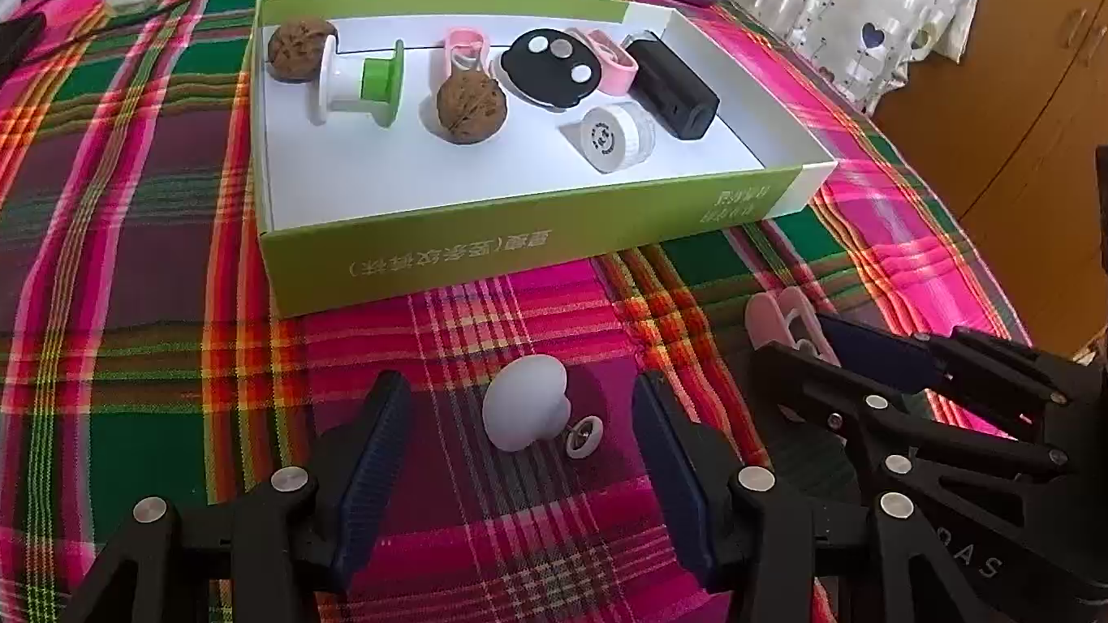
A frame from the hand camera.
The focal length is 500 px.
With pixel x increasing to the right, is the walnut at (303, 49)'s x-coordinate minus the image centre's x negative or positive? Negative.
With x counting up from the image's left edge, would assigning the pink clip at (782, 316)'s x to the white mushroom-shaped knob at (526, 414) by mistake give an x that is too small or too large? Too large.
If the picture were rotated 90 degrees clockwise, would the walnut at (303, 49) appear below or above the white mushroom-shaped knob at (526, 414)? Above.
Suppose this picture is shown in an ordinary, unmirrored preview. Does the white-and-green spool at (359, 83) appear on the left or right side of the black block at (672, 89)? Left.
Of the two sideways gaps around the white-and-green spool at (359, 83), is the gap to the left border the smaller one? Yes.
